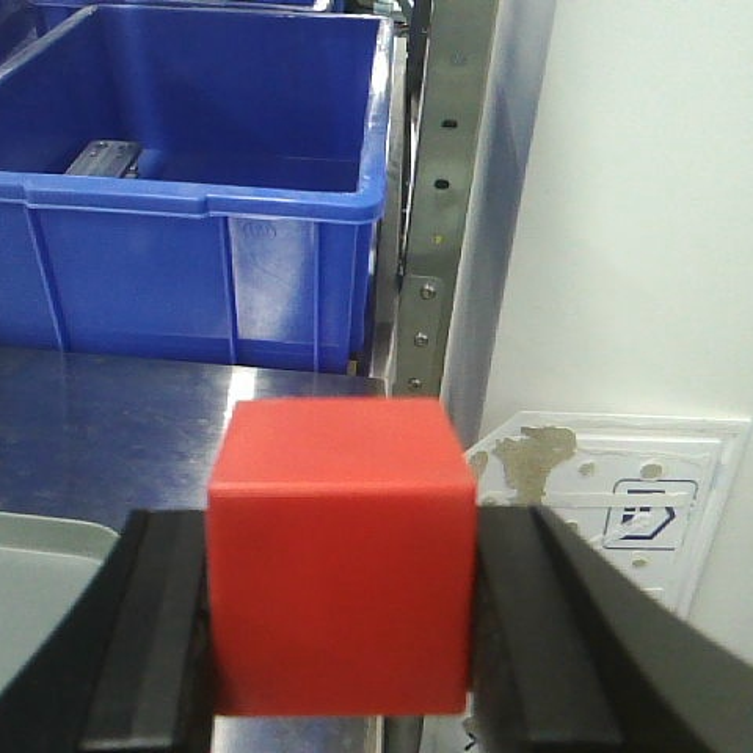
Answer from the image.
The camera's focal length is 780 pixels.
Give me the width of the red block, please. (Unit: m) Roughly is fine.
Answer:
About 0.03 m.
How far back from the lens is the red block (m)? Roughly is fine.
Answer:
About 0.09 m.
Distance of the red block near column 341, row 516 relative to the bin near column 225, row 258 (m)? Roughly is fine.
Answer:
About 0.47 m.
